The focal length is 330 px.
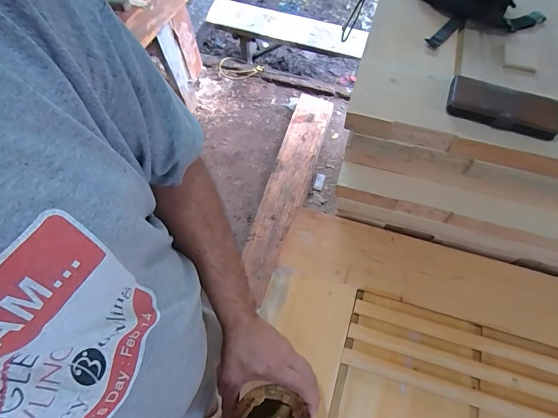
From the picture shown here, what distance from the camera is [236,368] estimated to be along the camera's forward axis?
44.1 centimetres

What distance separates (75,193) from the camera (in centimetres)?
21.5

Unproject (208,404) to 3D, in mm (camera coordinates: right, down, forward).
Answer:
(-114, 323, 562)

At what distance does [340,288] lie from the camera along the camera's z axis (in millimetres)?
614

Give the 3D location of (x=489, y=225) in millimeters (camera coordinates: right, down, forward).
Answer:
(386, 31, 572)

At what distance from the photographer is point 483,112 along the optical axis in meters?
0.488

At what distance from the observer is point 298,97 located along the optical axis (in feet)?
6.678

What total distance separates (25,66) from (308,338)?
52.1 cm

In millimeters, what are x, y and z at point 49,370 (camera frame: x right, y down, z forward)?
(-147, 105, 230)

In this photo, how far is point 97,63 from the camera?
0.255 metres

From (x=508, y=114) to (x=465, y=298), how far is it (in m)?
0.328

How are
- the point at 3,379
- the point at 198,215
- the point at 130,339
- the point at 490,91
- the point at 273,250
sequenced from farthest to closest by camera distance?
the point at 273,250 > the point at 490,91 > the point at 198,215 > the point at 130,339 > the point at 3,379

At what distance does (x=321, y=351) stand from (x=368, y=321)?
99 mm

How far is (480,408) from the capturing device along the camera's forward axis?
51.0 cm

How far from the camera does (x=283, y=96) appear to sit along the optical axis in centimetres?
206.5

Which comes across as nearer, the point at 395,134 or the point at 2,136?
the point at 2,136

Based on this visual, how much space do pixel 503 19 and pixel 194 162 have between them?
65.0 centimetres

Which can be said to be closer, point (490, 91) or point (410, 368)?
point (490, 91)

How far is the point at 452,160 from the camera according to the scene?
1.743ft

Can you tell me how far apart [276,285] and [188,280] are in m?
0.275

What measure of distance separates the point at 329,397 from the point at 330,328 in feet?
0.351

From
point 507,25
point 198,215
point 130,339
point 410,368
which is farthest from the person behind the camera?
point 507,25

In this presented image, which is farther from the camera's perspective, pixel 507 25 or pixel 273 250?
pixel 273 250
